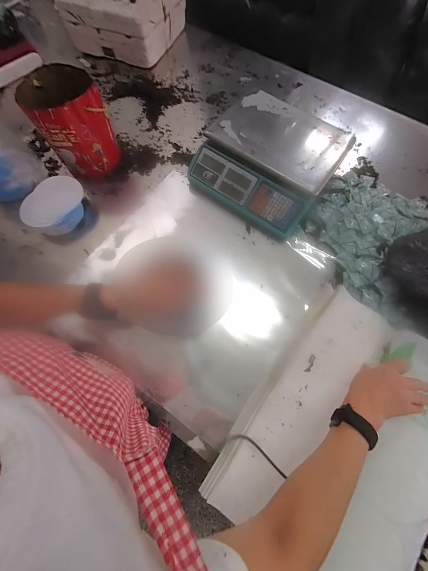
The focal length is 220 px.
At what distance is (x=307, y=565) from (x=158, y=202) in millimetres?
675

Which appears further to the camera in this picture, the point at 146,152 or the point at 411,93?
the point at 411,93

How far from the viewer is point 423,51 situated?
956 millimetres

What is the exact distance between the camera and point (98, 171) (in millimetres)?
599

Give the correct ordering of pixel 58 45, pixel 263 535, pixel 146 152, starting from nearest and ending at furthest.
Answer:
pixel 263 535
pixel 146 152
pixel 58 45

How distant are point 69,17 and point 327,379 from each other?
4.166ft

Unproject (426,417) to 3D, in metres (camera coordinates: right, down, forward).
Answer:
(0.386, 0.239, 0.391)

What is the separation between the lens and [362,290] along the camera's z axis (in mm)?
524

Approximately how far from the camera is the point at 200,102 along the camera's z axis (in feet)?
2.37

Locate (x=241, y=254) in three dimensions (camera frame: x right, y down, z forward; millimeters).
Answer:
(71, -80, 558)

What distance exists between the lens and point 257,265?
54.7 centimetres

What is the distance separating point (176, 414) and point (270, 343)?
9.55 inches

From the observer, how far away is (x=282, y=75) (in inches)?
30.39

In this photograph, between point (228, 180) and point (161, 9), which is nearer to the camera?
point (228, 180)

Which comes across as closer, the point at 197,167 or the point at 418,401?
the point at 418,401

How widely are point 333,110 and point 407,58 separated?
0.75m

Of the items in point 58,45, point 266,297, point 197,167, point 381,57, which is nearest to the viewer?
point 266,297

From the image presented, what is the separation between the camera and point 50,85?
0.52 meters

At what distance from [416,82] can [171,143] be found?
130.7 centimetres

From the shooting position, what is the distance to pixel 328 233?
570 mm

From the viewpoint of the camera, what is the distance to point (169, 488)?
0.19 meters

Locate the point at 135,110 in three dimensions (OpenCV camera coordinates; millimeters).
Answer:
(-251, -562, 693)

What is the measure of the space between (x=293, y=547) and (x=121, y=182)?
0.77m
